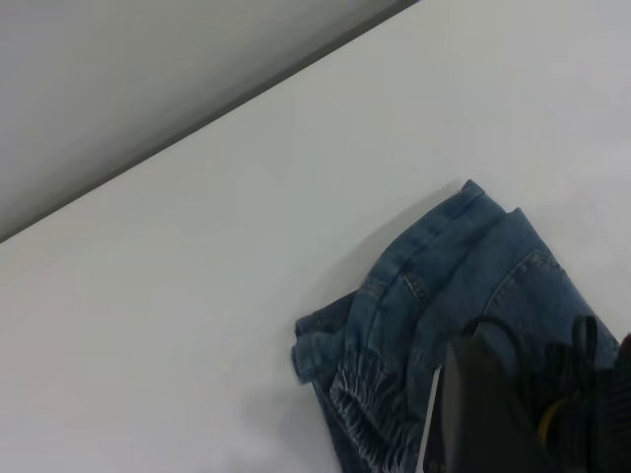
Quick one: point 499,344 nearer the lens than point 474,400? Answer yes or no.
=> no
Is point 490,366 more distant from the camera than 200 millimeters? Answer yes or no.
=> no
what is distance of point 611,456 to the camera
In mm, please. Number only.
=> 112
What distance separates point 490,366 from point 611,456 in mm? Number only.
=> 28
How far does the camera sit from point 594,442 in mm? Number only.
=> 122
What is the true 3D distance from point 474,400 to point 499,344 in mm? Number only.
=> 344
